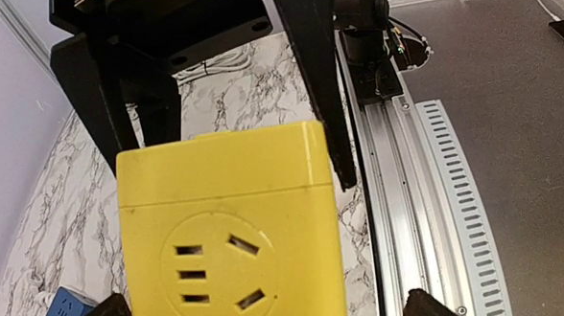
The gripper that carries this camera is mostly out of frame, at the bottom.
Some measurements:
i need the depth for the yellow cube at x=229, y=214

7.3 cm.

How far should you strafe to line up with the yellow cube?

Left by 0.9 cm.

